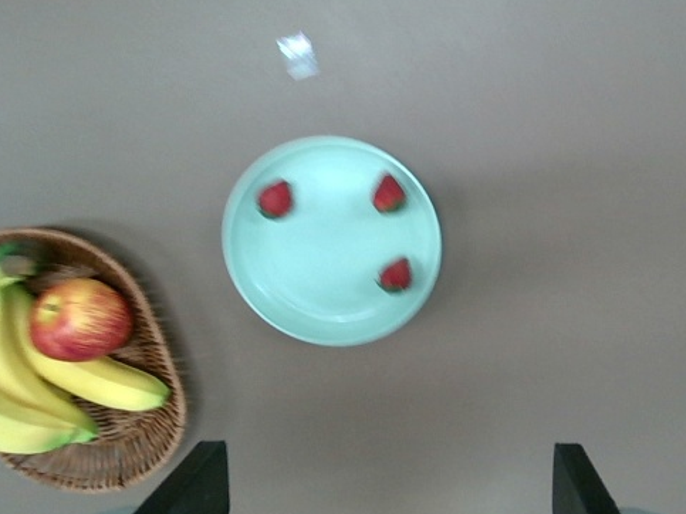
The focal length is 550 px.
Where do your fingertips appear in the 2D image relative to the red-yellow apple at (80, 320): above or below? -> below
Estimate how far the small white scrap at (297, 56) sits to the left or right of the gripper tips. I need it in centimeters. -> left by 10.5 centimeters
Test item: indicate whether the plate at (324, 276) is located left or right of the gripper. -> left
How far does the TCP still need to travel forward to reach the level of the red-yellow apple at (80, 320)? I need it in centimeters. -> 31.2 centimeters
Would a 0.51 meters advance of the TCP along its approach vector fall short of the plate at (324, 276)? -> no
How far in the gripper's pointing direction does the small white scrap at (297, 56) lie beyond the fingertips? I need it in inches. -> 13.3 inches
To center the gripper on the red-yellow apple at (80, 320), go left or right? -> left
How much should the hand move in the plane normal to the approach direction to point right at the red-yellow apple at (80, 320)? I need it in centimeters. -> left by 29.5 centimeters, down by 3.0 centimeters
